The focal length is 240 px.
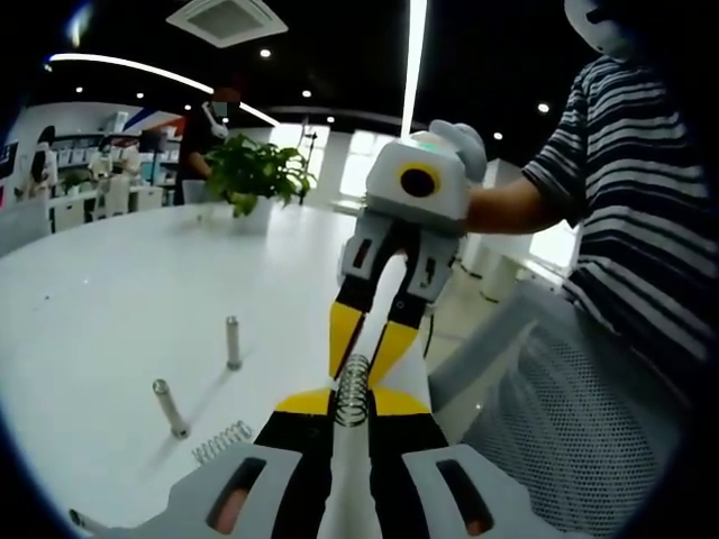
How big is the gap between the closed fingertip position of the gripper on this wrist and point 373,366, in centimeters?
2.5

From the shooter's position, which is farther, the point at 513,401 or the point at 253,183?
the point at 253,183

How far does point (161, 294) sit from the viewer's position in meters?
0.279

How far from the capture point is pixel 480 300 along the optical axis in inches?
125.74

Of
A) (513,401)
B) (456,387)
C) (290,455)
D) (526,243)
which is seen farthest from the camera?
(526,243)

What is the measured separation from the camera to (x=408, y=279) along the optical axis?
164mm

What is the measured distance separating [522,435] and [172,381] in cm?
33.0

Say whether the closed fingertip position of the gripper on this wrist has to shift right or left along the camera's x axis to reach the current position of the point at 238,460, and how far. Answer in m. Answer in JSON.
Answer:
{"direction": "left", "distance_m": 0.036}

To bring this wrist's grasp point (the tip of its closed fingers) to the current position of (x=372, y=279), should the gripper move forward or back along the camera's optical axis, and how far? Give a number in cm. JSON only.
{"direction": "forward", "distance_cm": 5.0}

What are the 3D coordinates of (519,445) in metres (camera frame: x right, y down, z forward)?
(0.148, 0.151, 0.137)

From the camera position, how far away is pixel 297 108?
3.935 metres

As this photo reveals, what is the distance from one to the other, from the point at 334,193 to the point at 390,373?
5042 mm

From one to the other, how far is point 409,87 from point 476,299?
3038 millimetres

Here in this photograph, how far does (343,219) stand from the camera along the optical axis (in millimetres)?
1516

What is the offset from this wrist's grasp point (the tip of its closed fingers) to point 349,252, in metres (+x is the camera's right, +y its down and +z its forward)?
(-0.008, -0.078, 0.058)

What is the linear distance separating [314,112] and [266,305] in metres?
5.217

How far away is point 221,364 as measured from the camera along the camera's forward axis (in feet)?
0.680

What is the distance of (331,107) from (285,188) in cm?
447.3

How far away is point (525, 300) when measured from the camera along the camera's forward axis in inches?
8.34

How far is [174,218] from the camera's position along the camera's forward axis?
73.7 cm

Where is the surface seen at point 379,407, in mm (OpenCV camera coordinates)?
(9, 53, 88)

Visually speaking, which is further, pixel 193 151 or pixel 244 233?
pixel 193 151

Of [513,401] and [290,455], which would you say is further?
[513,401]

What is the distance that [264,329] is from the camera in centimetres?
28.5

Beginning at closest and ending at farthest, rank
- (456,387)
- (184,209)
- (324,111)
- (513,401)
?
1. (513,401)
2. (456,387)
3. (184,209)
4. (324,111)

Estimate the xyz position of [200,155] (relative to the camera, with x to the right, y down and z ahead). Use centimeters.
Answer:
(-88.9, -70.4, 101.5)

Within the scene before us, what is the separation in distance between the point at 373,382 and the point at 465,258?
16.042 ft
